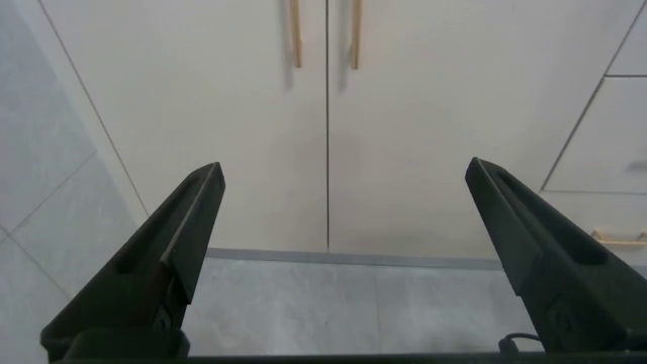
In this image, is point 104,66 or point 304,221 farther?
point 304,221

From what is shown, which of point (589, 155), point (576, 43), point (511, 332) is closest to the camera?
point (576, 43)

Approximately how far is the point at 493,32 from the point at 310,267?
2.047ft

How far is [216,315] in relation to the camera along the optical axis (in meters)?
0.731

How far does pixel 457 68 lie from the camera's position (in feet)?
1.508

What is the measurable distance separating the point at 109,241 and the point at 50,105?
0.868 feet

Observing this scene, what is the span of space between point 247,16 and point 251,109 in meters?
0.136

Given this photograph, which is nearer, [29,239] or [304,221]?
[29,239]

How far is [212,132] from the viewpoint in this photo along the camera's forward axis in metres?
0.539

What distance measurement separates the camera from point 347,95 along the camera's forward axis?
0.491 meters

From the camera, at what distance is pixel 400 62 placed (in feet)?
1.498

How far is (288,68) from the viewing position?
0.467 metres

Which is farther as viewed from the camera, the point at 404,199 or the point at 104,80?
the point at 404,199

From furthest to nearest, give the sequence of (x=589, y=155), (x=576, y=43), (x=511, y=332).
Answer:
(x=511, y=332) → (x=589, y=155) → (x=576, y=43)

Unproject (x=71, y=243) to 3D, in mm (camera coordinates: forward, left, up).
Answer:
(527, 420, -97)

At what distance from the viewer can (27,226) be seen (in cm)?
45.5

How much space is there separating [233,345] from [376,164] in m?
0.495

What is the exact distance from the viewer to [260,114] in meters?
0.516

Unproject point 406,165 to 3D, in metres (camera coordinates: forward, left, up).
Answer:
(0.571, -0.148, 0.035)

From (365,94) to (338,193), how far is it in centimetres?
20.3

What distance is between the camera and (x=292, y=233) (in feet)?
2.266

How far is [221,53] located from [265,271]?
1.750 feet

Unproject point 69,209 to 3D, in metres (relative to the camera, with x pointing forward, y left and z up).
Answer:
(0.520, 0.417, -0.040)
